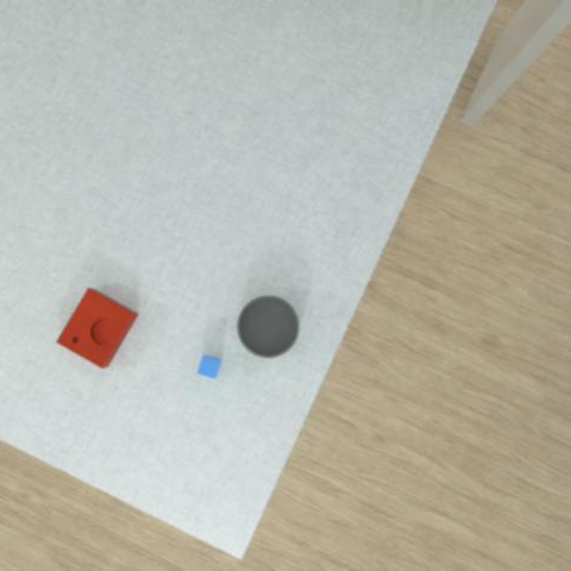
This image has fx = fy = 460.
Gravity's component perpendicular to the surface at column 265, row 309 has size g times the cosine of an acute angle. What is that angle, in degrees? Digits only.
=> 0
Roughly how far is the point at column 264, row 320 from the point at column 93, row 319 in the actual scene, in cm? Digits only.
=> 26.2
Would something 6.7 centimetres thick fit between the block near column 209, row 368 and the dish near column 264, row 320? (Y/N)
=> N.
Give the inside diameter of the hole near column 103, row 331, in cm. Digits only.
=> 4.1
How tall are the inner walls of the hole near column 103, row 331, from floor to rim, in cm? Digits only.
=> 1.0
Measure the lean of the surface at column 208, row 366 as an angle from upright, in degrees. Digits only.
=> 89
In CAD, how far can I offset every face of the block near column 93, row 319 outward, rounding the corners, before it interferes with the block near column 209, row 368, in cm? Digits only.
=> 12.4
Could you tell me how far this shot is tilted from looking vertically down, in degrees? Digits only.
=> 5
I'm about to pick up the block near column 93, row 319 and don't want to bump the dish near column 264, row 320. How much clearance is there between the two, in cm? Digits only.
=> 15.9
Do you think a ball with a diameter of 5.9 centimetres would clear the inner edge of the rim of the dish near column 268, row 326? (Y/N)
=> Y.
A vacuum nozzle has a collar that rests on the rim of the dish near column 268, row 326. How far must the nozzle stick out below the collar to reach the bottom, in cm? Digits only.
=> 2.9
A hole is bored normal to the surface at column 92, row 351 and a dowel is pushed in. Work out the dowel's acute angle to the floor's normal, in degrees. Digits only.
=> 0
